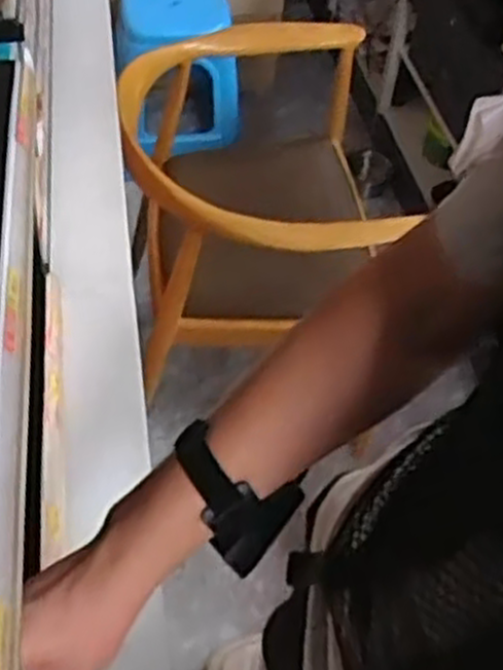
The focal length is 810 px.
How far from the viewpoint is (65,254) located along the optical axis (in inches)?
35.70

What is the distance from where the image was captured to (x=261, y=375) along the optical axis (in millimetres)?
527

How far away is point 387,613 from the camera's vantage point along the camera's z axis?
17.19 inches

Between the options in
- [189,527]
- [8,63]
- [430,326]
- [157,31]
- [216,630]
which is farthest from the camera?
[157,31]

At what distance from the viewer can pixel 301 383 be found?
511 millimetres

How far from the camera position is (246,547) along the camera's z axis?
571 millimetres

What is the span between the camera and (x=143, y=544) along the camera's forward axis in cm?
53.1

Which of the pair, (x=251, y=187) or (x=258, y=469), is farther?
(x=251, y=187)

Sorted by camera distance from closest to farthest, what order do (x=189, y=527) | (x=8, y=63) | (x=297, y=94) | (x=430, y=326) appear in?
(x=430, y=326), (x=189, y=527), (x=8, y=63), (x=297, y=94)

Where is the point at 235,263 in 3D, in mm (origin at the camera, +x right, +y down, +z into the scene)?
(-26, -111, 1249)

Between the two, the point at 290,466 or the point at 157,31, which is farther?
the point at 157,31

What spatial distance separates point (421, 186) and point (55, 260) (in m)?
1.324

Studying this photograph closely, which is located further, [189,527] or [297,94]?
[297,94]

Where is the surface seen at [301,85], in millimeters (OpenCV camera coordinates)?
(141, -683, 2168)

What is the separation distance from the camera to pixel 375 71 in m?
2.065

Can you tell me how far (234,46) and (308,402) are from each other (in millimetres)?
1021

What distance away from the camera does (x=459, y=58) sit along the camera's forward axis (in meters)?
1.544

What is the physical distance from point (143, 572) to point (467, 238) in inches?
11.04

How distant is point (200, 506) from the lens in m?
0.531

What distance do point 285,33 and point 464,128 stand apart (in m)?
0.383

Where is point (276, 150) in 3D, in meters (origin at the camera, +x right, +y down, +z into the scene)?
(0.049, -0.364, 1.579)

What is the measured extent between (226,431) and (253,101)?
174.1cm

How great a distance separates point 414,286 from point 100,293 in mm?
516
